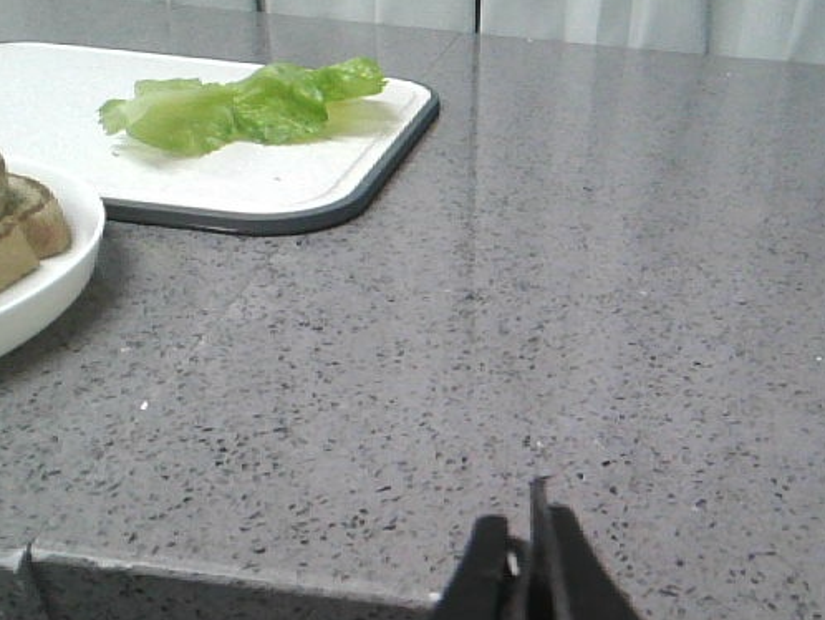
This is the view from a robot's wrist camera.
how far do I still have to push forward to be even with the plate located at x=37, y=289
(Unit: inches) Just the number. 5.6
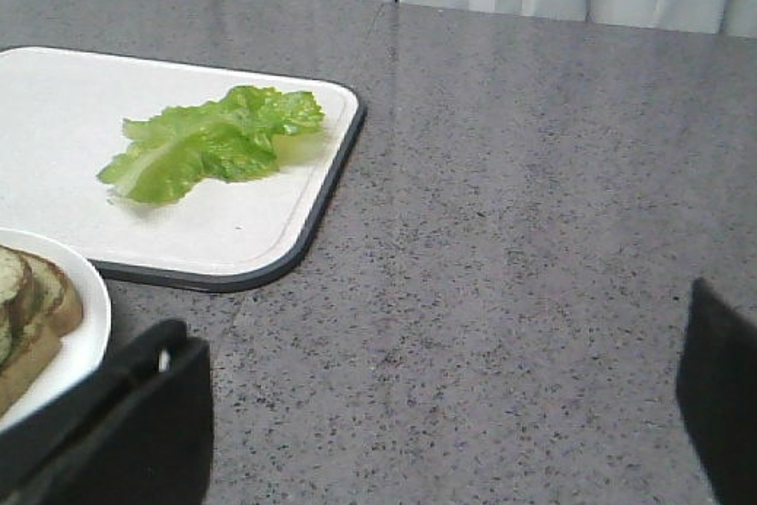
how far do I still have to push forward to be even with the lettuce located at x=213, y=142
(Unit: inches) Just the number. 14.0
